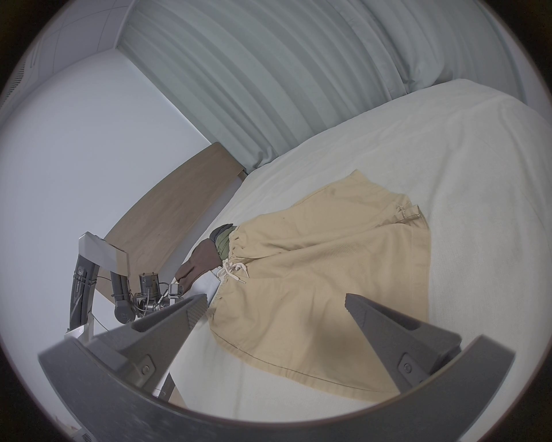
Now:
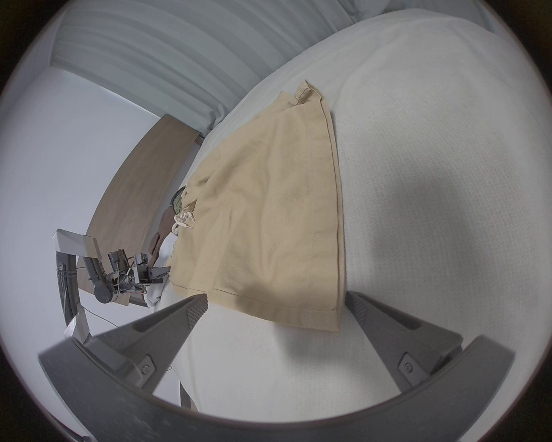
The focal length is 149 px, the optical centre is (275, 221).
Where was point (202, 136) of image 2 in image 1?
[245, 172]
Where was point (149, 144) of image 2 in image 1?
[196, 166]
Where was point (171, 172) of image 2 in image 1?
[210, 199]
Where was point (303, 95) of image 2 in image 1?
[411, 217]
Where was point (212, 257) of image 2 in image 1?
[288, 334]
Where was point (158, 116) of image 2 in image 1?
[209, 142]
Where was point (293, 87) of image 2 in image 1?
[366, 167]
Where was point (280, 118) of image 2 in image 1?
[389, 232]
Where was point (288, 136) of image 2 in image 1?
[396, 256]
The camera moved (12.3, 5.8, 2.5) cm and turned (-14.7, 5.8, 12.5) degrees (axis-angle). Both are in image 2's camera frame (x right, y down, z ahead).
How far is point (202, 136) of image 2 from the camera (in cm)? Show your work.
In image 1: (245, 172)
Lens distortion: too large to triangulate
Depth by eye ≈ 123.3 cm
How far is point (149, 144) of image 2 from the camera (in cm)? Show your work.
In image 1: (196, 166)
Lens distortion: too large to triangulate
Depth by eye ≈ 88.5 cm
